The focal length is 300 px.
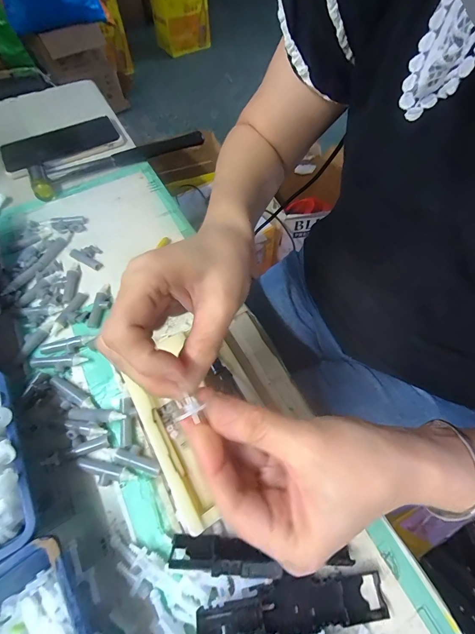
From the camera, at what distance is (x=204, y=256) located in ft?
0.537

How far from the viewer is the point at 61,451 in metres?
0.245

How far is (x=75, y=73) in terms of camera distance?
4.878ft

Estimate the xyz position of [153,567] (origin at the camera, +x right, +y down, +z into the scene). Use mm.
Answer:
(-55, 162, 209)

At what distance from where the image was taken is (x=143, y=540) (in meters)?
0.226

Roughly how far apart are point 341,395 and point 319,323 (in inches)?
4.00

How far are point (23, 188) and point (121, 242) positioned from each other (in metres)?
0.174

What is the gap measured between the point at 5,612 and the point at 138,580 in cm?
7.8

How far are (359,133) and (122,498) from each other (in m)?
0.330

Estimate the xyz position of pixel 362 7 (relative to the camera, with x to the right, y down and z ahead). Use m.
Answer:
(0.074, -0.183, 0.166)

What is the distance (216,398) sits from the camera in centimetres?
16.1

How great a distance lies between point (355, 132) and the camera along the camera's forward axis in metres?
0.230

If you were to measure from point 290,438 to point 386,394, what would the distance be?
0.204 metres

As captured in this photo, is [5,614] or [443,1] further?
[5,614]

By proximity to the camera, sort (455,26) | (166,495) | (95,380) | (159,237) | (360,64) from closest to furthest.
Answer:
(455,26), (360,64), (166,495), (95,380), (159,237)

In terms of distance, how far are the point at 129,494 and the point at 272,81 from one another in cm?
36.9

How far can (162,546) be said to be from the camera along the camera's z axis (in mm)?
221

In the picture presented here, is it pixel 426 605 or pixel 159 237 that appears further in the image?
pixel 159 237

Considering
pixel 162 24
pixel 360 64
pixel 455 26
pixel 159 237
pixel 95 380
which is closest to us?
pixel 455 26

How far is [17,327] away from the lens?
0.966ft

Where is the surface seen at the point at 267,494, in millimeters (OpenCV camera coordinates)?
(15, 86, 155)

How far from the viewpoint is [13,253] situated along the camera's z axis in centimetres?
33.7

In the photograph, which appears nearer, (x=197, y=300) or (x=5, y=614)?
(x=197, y=300)
